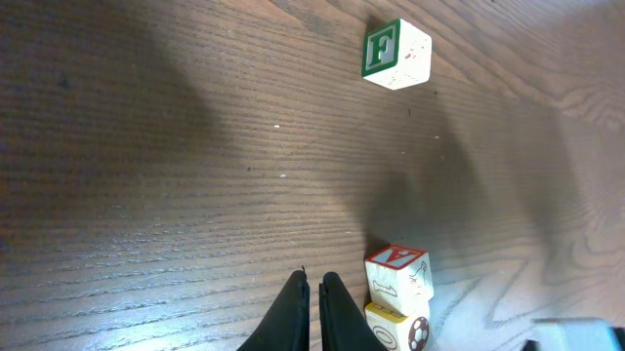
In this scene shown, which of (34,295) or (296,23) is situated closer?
(34,295)

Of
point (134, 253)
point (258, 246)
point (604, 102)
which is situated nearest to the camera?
point (134, 253)

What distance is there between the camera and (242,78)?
0.157m

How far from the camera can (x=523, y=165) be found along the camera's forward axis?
357mm

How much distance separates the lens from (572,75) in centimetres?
46.2

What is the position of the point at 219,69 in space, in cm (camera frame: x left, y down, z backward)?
(4.5, -5.1, -15.0)

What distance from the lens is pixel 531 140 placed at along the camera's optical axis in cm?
37.1

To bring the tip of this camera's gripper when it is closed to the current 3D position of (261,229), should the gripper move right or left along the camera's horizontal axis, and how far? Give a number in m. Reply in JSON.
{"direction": "left", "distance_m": 0.026}

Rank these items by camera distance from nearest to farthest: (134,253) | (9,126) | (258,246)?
(9,126) < (134,253) < (258,246)

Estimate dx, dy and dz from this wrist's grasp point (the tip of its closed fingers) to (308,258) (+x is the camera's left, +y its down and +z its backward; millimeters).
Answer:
(3, 14, -86)

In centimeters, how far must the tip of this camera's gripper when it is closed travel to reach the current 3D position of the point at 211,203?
7.4

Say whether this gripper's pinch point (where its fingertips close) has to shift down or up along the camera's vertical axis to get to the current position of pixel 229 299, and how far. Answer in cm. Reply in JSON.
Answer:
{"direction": "down", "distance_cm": 2.6}

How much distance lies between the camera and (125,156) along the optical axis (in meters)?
0.128

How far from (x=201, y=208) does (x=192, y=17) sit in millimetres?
87

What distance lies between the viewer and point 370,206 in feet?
0.691

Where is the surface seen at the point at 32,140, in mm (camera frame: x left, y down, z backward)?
(99, -12, -111)

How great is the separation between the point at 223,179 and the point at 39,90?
75 millimetres

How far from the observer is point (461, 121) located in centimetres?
27.8

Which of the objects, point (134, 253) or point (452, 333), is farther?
point (452, 333)

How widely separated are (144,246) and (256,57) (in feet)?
0.341

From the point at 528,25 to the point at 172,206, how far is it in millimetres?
432

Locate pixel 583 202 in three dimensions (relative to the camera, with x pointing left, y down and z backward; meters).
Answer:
(-0.421, 0.041, -0.491)

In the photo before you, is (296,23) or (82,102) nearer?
(82,102)

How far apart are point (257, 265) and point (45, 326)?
0.084 m

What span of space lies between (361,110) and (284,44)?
0.065m

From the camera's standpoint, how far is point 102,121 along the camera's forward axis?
0.403 ft

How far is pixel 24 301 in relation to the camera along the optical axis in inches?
4.32
